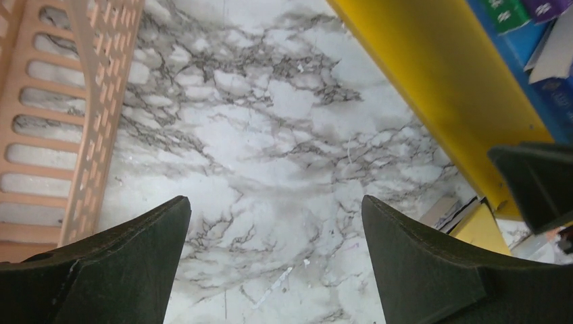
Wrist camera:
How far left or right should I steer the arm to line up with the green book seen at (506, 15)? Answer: Best guess: 7.4 inches to the right.
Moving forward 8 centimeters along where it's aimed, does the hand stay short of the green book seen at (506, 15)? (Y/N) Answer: Y
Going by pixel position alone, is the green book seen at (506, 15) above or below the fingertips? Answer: The green book seen at (506, 15) appears above the fingertips in the photo.
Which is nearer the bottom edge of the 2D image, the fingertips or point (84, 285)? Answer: Point (84, 285) is nearer the bottom of the 2D image than the fingertips.
